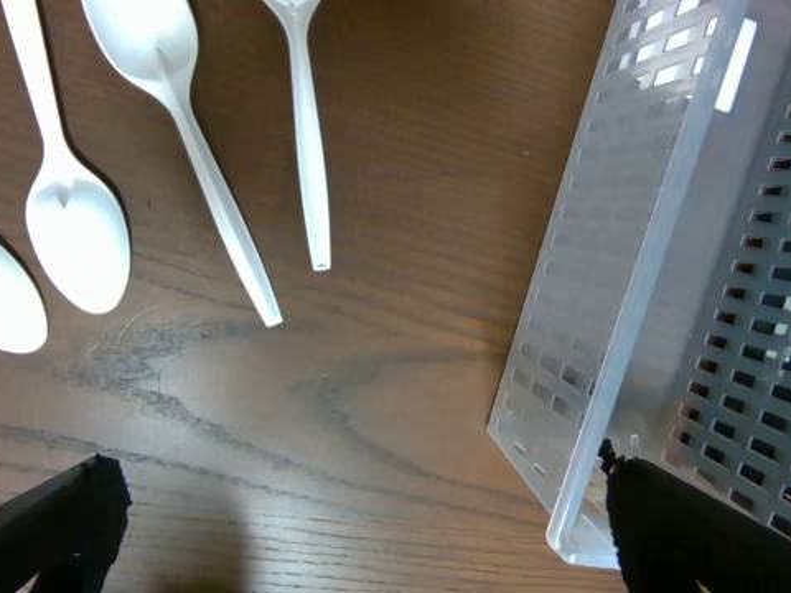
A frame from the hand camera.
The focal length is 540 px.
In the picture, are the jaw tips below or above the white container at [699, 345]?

below

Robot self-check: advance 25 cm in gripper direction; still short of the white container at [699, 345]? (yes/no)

no

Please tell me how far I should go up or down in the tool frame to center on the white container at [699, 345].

down by 7.8 cm

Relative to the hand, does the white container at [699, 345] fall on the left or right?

right

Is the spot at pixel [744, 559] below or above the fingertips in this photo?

below

